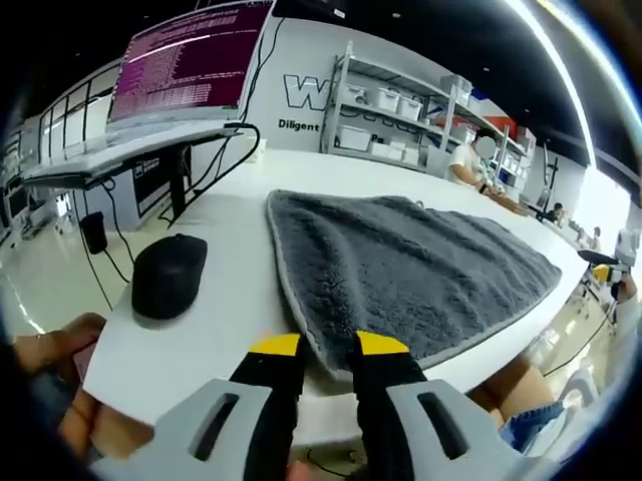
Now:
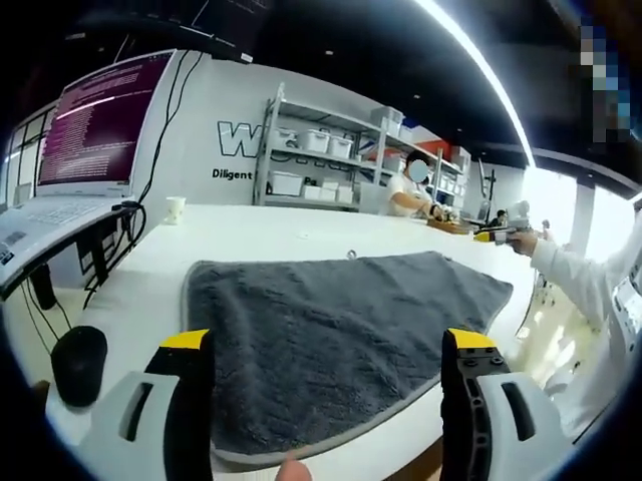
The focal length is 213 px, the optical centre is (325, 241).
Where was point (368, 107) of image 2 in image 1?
[438, 73]
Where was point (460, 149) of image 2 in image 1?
[526, 131]
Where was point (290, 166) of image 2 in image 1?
[358, 122]
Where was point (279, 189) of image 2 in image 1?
[347, 143]
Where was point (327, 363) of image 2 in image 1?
[420, 287]
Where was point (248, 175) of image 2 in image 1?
[315, 127]
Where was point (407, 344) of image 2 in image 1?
[484, 285]
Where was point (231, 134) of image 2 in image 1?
[298, 87]
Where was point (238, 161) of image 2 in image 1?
[305, 113]
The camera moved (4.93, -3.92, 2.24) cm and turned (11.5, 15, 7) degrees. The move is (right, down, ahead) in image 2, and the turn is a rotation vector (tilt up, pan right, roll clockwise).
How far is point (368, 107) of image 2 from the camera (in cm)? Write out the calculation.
In image 1: (438, 73)
Lens distortion: too large to triangulate
Estimated depth ≈ 314.0 cm
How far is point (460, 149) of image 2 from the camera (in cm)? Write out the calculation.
In image 1: (526, 131)
Lens distortion: too large to triangulate
Estimated depth ≈ 441.4 cm
